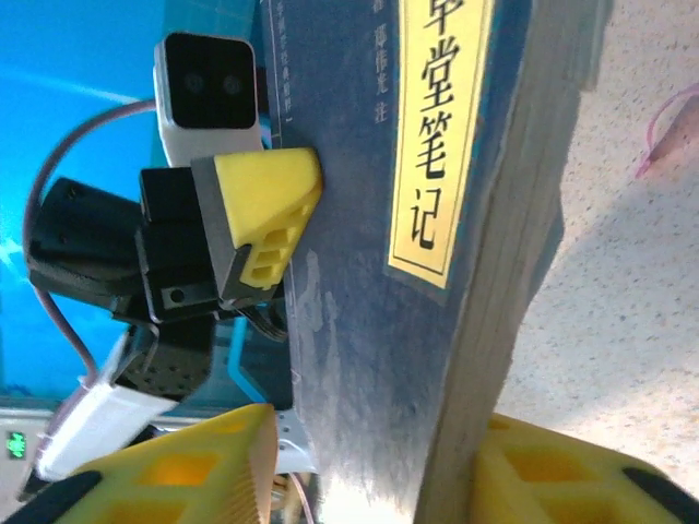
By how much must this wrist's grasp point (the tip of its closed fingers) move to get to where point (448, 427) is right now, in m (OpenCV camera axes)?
(0.014, -0.009, -0.025)

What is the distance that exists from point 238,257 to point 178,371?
0.187 metres

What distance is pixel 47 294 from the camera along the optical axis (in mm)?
261

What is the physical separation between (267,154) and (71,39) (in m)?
0.575

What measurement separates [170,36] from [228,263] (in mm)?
114

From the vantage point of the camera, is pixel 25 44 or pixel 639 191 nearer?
pixel 639 191

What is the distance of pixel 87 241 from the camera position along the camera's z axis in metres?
0.231

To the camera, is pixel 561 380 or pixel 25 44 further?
pixel 25 44

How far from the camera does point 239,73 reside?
0.675ft

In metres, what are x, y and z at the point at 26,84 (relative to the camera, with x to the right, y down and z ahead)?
(-0.414, -0.232, 0.540)

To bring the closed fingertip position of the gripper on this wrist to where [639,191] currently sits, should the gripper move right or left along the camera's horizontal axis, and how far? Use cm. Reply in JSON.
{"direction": "right", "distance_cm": 21.1}

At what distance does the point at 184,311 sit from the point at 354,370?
4.52 inches

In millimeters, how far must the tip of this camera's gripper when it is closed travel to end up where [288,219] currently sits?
72

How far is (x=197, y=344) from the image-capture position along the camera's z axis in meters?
0.286

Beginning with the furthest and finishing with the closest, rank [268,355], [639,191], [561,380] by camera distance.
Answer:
[268,355], [561,380], [639,191]

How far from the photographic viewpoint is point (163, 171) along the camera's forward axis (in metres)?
0.185

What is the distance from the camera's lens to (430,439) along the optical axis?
2.75 inches

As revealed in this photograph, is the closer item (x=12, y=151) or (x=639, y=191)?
(x=639, y=191)

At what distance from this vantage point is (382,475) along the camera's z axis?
89mm

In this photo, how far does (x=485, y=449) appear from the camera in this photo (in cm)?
6.9

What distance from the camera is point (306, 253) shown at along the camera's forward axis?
0.476ft

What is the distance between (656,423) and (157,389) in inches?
13.44

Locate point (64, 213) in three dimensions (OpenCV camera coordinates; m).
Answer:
(-0.153, -0.028, 0.227)

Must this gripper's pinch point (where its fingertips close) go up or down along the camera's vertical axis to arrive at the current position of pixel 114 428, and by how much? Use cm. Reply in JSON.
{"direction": "down", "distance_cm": 10.0}

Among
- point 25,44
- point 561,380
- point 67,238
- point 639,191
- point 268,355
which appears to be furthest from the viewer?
point 268,355

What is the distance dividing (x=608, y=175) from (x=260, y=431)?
360 mm

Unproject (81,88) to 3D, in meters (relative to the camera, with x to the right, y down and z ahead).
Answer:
(-0.356, -0.234, 0.557)
